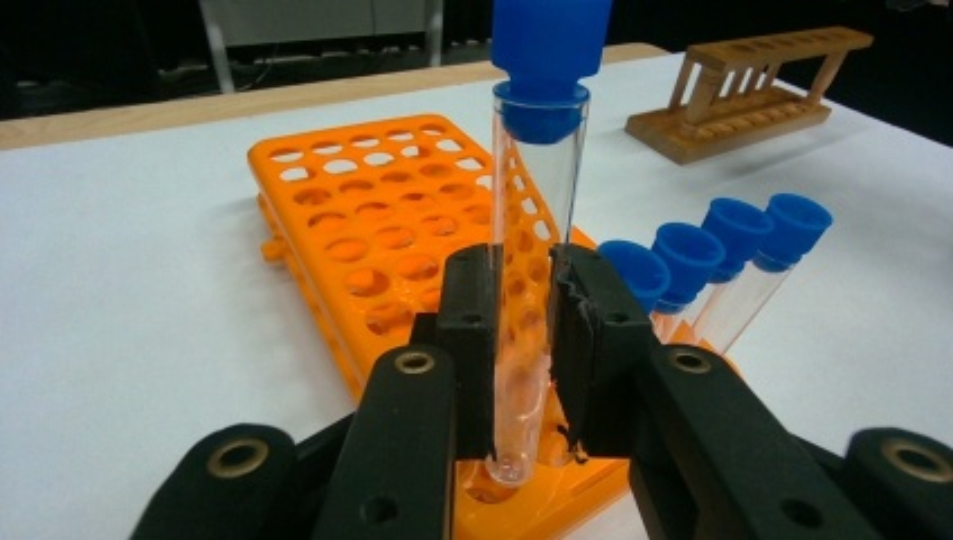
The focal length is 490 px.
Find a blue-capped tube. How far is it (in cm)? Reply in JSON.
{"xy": [803, 219], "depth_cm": 13.1}
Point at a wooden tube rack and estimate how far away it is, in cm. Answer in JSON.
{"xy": [740, 111], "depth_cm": 46.9}
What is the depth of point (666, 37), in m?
1.360
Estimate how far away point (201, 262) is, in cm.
26.2
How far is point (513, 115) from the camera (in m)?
0.068
